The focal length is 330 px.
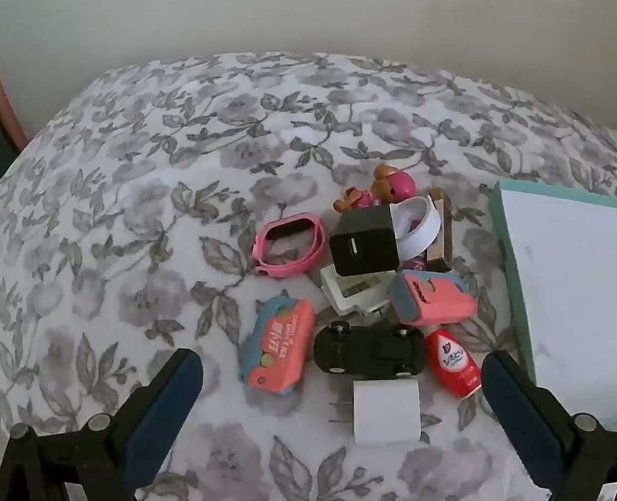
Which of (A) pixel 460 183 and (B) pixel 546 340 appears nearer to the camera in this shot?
(B) pixel 546 340

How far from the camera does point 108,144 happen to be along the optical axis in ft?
1.405

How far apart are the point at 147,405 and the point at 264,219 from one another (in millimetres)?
246

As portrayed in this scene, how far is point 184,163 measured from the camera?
0.359 meters

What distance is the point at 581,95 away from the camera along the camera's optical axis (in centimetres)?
40.3

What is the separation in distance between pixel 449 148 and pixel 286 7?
0.410m

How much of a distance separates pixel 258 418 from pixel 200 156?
286 millimetres

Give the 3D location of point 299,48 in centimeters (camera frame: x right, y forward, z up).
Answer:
(-2.6, 54.1, 38.2)

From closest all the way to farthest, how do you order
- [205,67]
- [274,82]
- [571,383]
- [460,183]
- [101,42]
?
[571,383] → [460,183] → [274,82] → [205,67] → [101,42]

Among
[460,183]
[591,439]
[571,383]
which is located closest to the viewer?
[591,439]

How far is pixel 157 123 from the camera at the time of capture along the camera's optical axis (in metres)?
0.437

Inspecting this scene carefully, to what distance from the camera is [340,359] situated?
0.692ft

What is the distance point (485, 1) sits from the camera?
363mm

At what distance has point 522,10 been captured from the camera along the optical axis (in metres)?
0.346

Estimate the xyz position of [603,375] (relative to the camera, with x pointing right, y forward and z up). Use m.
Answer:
(0.254, 0.185, -0.109)

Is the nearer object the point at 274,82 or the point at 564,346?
the point at 564,346

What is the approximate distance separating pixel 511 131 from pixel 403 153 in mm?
174

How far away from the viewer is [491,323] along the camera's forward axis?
233 mm

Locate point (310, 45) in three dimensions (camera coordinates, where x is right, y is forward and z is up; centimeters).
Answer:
(-0.5, 53.1, 38.2)

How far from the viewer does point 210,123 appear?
0.416m

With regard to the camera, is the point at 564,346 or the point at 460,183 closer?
the point at 564,346

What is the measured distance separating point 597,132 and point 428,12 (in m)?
0.354

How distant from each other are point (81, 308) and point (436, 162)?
0.408m
